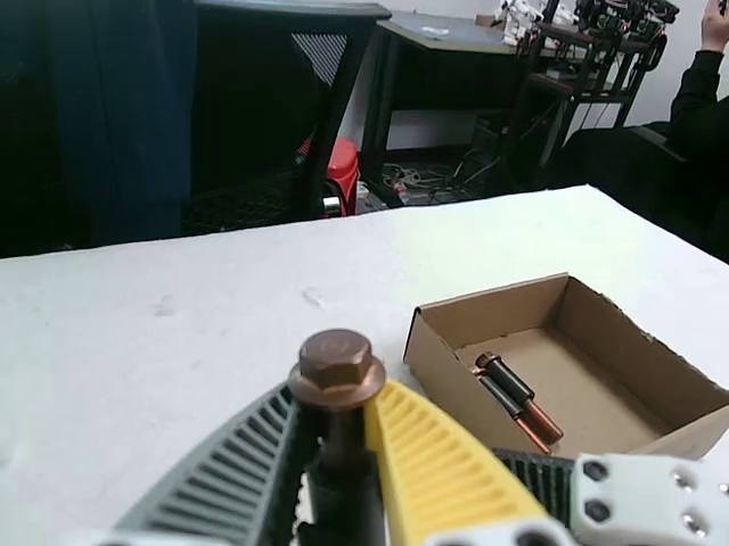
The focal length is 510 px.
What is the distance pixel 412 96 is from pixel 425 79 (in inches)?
3.52

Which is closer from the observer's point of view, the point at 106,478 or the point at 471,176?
the point at 106,478

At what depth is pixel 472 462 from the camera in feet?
0.299

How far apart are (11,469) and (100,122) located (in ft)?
1.044

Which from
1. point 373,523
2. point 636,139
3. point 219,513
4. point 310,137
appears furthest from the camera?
point 636,139

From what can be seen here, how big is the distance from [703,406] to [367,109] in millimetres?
2150

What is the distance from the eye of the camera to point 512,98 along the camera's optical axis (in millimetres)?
2529

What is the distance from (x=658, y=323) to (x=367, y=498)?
504mm

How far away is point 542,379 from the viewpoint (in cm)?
43.3

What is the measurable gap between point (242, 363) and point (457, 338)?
183 mm

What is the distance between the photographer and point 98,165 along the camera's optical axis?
51.3 cm

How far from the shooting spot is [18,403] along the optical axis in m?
0.351

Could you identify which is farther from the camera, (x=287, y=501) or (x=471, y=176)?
(x=471, y=176)

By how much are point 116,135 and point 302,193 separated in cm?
42.6

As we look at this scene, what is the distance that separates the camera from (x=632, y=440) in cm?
38.9

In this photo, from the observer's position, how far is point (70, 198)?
56.0cm

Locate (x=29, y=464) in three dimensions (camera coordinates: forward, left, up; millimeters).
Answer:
(316, 207, -116)

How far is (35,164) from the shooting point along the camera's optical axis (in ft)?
1.838

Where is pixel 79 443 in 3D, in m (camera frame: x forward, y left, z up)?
(0.331, 0.184, -0.107)

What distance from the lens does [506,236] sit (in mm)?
622

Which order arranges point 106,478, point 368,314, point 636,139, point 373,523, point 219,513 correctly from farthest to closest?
point 636,139, point 368,314, point 106,478, point 373,523, point 219,513

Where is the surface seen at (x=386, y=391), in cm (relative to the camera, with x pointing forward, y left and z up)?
(11.3, -0.4, -2.5)

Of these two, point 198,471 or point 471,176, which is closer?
point 198,471
